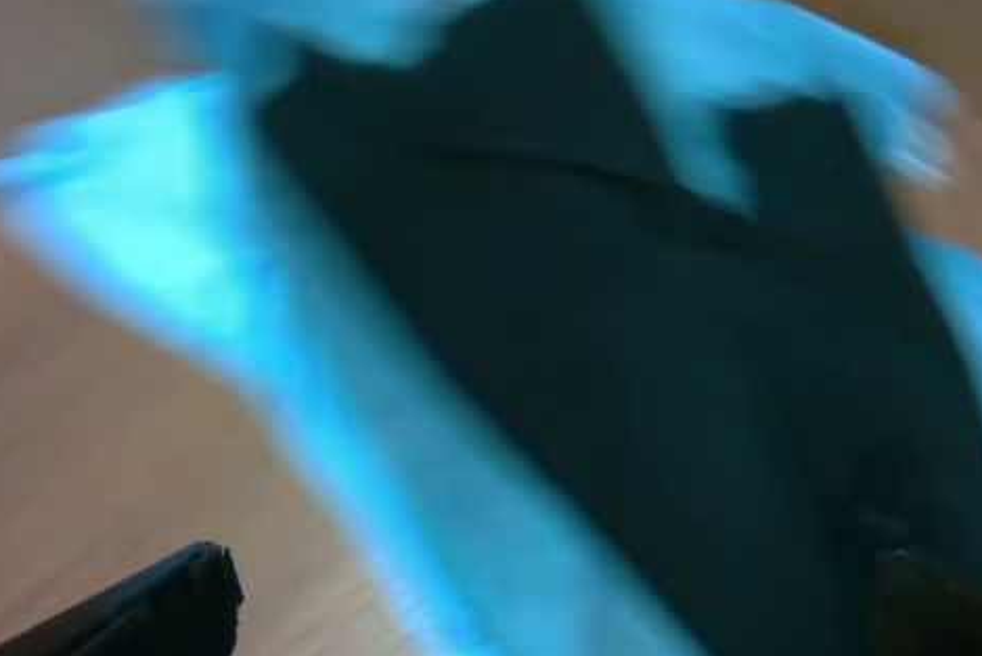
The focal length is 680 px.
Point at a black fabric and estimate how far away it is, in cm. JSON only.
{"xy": [698, 348], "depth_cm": 33.9}
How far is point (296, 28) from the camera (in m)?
0.455
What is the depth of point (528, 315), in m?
0.354
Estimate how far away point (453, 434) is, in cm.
32.6
